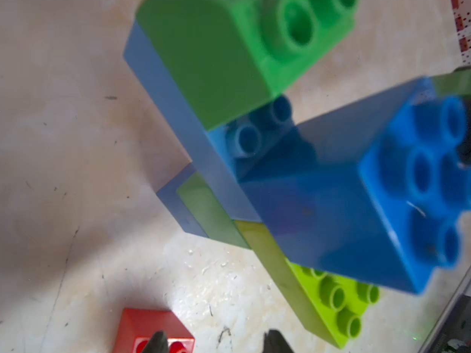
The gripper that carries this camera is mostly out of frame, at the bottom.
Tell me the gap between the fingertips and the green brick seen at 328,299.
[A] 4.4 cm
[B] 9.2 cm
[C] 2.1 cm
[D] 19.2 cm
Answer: A
